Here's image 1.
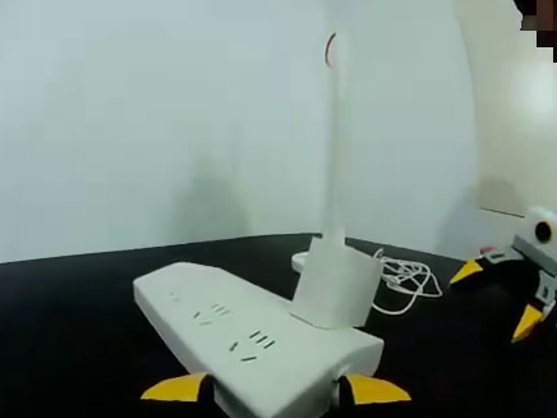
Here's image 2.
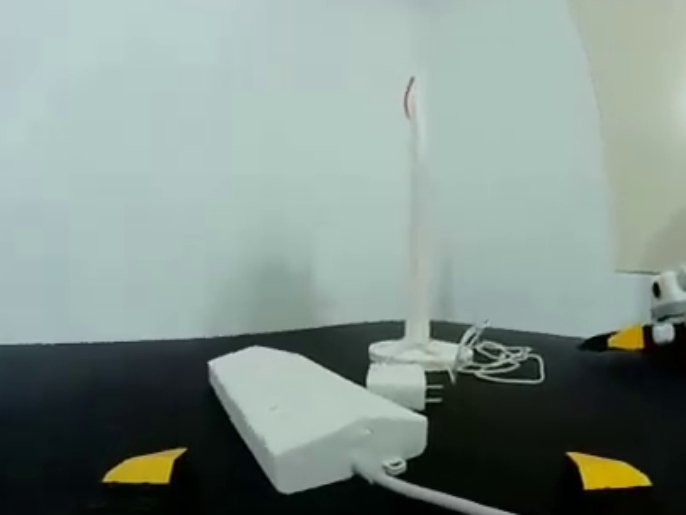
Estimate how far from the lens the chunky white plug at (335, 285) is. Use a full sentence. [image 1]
Relative to the camera, the chunky white plug at (335, 285) sits at a depth of 6.2 in.
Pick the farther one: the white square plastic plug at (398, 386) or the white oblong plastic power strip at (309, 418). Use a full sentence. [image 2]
Of the white square plastic plug at (398, 386) and the white oblong plastic power strip at (309, 418), the camera is farther from the white square plastic plug.
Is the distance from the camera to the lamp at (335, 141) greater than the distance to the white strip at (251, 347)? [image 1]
Yes.
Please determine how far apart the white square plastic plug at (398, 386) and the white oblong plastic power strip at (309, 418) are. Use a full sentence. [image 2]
A straight line from the white square plastic plug at (398, 386) to the white oblong plastic power strip at (309, 418) would be 4.5 in long.
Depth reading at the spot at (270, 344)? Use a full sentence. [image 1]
Measured from the camera, the spot at (270, 344) is 5.2 in away.
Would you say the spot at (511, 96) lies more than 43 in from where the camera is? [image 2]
No.
